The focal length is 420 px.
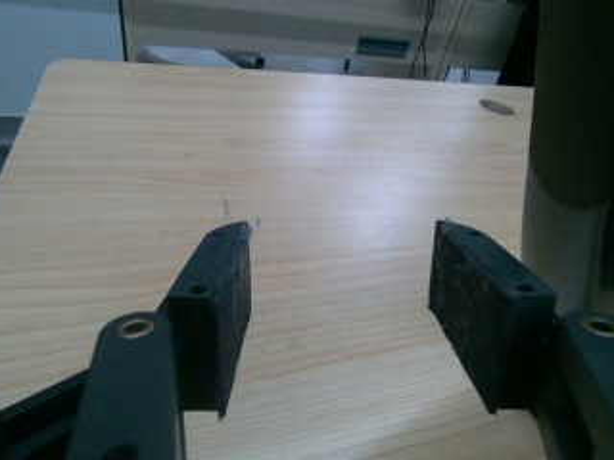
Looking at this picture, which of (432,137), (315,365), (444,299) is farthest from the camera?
(432,137)

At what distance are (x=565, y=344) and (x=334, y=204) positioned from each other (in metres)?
0.27

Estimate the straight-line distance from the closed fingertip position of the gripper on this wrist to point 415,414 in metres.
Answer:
0.13

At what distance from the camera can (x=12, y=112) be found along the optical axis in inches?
51.03

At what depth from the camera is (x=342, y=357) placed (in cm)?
22.1

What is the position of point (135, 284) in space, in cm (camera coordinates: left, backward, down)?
(9.8, -23.5, 3.1)

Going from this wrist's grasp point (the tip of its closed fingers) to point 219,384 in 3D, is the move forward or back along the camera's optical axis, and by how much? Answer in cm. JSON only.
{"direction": "back", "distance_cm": 3.7}

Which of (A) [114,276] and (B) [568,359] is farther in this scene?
(A) [114,276]

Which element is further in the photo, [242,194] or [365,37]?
[365,37]

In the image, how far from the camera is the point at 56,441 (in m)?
0.06

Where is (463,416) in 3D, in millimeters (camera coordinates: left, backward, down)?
(-77, -206, 93)

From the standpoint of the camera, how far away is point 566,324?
0.218ft

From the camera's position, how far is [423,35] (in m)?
1.56

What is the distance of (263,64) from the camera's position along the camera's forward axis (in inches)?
86.24

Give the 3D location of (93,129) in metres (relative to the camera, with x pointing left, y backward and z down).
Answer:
(0.184, -0.353, -0.087)

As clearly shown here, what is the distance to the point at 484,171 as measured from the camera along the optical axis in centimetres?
41.7

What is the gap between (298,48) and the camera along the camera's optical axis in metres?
1.51

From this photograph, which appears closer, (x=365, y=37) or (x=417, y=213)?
(x=417, y=213)

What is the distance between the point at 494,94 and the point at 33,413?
68.0 centimetres

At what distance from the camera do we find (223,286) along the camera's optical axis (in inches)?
3.06

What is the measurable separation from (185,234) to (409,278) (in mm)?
151

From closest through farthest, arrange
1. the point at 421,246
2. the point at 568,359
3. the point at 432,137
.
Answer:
the point at 568,359, the point at 421,246, the point at 432,137

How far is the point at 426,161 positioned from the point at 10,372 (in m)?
0.36

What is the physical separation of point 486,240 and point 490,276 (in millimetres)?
16

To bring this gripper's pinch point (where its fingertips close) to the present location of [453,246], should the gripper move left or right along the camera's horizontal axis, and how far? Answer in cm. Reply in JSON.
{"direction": "right", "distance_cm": 2.4}

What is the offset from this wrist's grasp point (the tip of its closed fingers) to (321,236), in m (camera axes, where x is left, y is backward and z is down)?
(-0.002, -0.182, -0.003)

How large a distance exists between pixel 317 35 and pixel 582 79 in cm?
156.1
